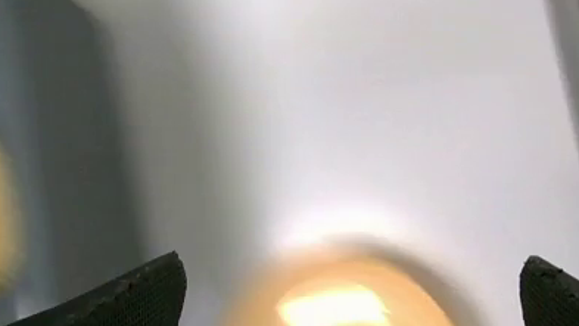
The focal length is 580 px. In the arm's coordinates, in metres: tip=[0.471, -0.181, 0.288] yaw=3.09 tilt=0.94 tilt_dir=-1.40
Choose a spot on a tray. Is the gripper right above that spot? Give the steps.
Tray: at (67, 137)
Spot straight below the gripper: (483, 233)
Gap right in the picture ≈ -0.286 m
Gap up in the picture ≈ 0.068 m
Picture right, in the arm's axes = (cos(yaw), sin(yaw)) = (cos(3.09), sin(3.09)) = (-0.999, 0.052)
Picture up, in the arm's axes = (-sin(yaw), cos(yaw)) = (-0.052, -0.999)
Move = gap right * picture right + gap up * picture up = -0.286 * (-0.999, 0.052) + 0.068 * (-0.052, -0.999) = (0.282, -0.083) m
New position = tip + move = (0.471, -0.181) + (0.282, -0.083) = (0.753, -0.264) m
Distance to move = sqrt(0.282^2 + (-0.083)^2) = 0.294 m
Lined up (within 0.02 m)? 0.294 >= 0.02, so no
